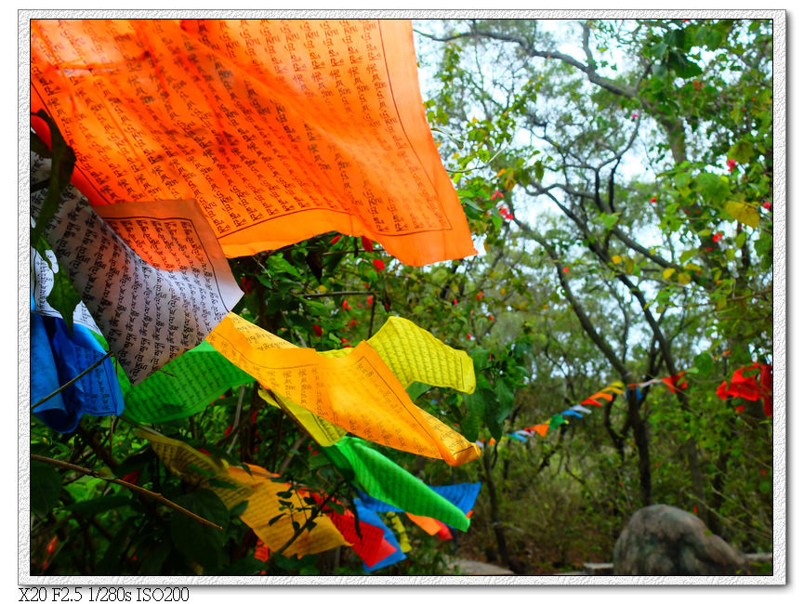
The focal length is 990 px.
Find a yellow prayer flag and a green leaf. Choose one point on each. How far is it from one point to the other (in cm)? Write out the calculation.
Yellow prayer flag: at (342, 389), depth ≈ 90.1 cm
Green leaf: at (56, 177), depth ≈ 79.1 cm
Gap across the image ≈ 28.5 cm
Depth gap = 90.1 − 79.1 = 11.0 cm
Distance = √(gap across the image² + depth gap²) = √(28.5² + 11.0²) = 30.5 cm
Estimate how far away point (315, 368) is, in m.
0.897
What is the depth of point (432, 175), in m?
0.900
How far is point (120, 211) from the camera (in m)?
0.850
